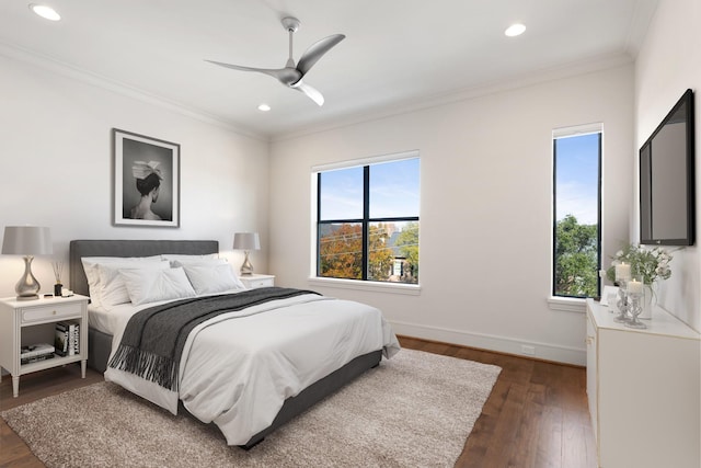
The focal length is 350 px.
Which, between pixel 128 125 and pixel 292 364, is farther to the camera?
pixel 128 125

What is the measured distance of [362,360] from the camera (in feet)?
9.71

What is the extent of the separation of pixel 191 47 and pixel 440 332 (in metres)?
3.79

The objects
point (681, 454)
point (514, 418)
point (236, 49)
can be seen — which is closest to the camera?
point (681, 454)

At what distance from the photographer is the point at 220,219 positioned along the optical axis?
4.85 m

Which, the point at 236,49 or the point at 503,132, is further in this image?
the point at 503,132

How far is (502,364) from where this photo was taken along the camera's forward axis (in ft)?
11.0

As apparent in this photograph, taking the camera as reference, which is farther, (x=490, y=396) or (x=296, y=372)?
(x=490, y=396)

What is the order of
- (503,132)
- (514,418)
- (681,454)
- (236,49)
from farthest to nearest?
1. (503,132)
2. (236,49)
3. (514,418)
4. (681,454)

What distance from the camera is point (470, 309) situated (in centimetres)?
387

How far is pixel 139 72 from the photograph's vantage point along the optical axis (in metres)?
3.49

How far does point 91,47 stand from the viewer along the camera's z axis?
3041 millimetres

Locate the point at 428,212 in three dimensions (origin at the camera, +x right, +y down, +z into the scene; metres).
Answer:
(0.92, -0.26, 4.14)

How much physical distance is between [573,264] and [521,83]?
6.19 feet

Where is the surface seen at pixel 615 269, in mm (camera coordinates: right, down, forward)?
(1690, 224, 2246)

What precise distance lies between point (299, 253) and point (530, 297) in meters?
3.10

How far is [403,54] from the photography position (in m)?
3.16

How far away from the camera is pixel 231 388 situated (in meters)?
1.91

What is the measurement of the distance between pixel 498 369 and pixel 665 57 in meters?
2.61

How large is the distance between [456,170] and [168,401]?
342 centimetres

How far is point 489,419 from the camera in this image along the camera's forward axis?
2338 mm

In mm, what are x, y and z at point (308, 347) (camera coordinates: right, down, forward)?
(-273, 738, 2277)

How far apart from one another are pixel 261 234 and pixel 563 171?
4.07 metres
